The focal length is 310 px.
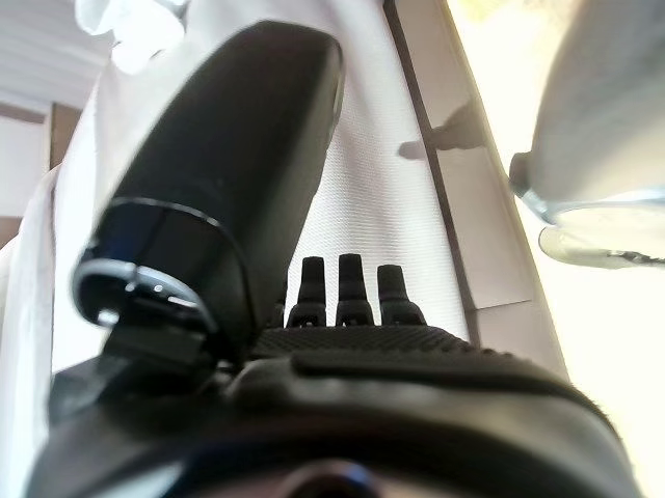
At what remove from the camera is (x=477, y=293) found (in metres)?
0.33

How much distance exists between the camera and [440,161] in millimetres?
370

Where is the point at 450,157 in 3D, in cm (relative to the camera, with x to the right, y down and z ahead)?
(16.6, -10.4, 37.1)

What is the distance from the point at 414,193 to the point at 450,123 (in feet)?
0.36

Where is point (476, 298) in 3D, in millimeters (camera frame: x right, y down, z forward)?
(177, 55, 334)

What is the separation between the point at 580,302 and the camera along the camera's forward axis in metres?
0.47

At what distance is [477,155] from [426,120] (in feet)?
0.24

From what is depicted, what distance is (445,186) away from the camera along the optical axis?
36.2 cm

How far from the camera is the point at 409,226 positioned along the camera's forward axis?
33.0 centimetres

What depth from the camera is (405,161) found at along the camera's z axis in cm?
35.2

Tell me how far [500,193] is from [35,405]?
1035mm

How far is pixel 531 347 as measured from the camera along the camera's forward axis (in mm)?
319

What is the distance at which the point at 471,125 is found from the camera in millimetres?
378

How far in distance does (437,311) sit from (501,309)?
3.08 inches

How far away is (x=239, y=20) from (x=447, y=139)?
282 millimetres

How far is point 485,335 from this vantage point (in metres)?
0.33

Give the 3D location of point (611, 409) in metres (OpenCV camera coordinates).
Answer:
(0.430, 0.231, 0.442)

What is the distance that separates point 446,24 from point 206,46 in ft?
1.03
